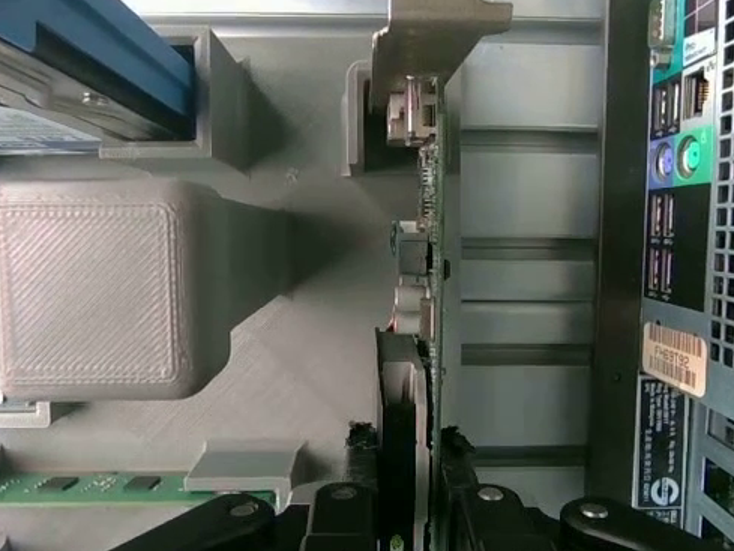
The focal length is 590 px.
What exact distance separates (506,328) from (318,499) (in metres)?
0.134

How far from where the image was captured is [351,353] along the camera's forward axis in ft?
0.718

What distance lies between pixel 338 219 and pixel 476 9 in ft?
0.394

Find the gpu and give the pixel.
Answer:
[428,277]

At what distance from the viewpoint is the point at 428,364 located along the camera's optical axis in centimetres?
14.4

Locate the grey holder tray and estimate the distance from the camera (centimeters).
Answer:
(275, 350), 21.8 centimeters

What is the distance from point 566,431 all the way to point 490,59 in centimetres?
14.2

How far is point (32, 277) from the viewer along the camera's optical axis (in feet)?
0.244

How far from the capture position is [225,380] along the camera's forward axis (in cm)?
21.9

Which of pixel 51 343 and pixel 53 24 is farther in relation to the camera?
pixel 53 24

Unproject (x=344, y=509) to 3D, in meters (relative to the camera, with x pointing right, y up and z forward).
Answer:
(-0.004, -0.039, 0.100)

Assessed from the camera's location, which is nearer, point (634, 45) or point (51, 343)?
point (51, 343)

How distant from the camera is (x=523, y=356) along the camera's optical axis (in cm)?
22.2

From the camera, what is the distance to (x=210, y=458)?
21.4 cm

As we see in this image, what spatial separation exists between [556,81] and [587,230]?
0.056 m

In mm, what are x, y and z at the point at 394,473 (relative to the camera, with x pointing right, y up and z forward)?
(6, -46, 136)

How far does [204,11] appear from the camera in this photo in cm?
21.4

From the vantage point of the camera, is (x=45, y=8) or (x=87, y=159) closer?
(x=45, y=8)

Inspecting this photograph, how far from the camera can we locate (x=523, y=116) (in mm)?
215
